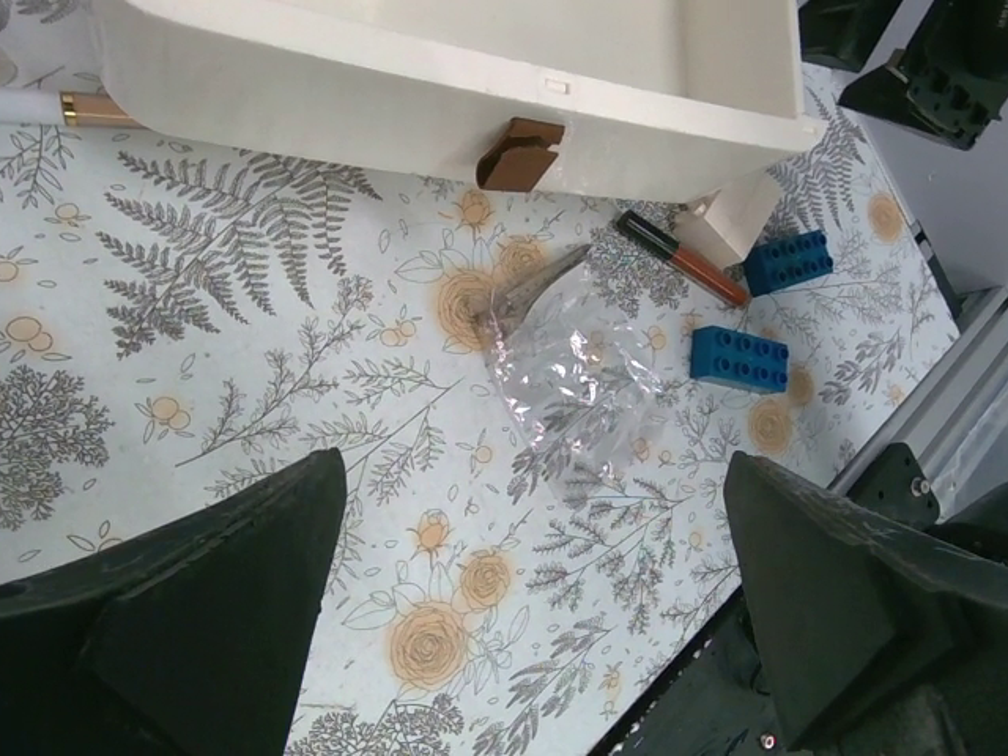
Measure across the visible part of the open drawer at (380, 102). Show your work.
Physical size ≈ 25.8 cm
Endpoints: (115, 102), (804, 102)
Size in the image = 804 - 115 = 689 px
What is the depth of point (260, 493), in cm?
11.3
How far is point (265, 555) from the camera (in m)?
0.107
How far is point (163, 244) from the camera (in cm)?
29.8
